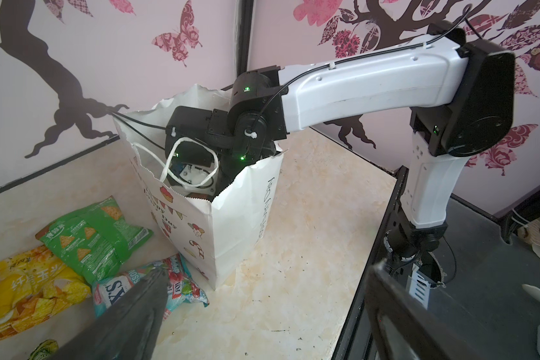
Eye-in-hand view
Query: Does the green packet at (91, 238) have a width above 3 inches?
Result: Yes.
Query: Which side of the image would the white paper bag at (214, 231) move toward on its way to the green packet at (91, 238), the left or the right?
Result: Left.
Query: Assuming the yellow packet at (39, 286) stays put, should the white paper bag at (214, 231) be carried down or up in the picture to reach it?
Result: Down.
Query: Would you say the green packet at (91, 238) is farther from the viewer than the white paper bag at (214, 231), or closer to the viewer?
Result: Farther.
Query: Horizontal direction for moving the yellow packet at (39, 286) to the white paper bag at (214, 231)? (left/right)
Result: Right.
